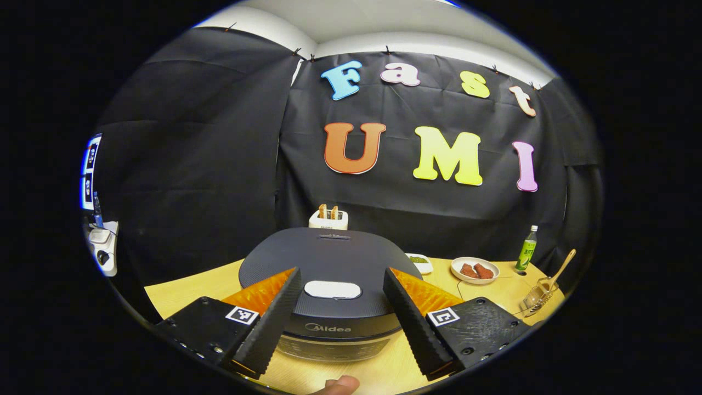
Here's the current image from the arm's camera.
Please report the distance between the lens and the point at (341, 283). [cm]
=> The camera is 15 cm from the point at (341, 283).
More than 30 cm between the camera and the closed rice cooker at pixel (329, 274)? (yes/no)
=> No.
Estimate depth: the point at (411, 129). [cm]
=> 72 cm, roughly.
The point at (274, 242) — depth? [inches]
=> Roughly 9 in from the viewpoint.
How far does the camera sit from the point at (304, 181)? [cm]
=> The point at (304, 181) sits about 82 cm away.
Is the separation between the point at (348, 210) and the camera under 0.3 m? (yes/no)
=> No.
